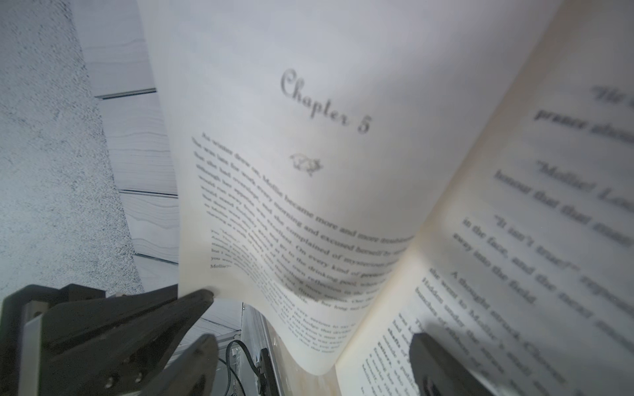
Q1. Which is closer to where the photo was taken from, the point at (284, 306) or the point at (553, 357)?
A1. the point at (553, 357)

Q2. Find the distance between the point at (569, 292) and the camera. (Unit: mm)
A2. roughly 61 mm

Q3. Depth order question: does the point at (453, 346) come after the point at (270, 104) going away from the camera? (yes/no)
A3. yes

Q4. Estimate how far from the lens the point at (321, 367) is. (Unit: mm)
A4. roughly 148 mm

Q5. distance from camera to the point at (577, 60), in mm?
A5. roughly 56 mm

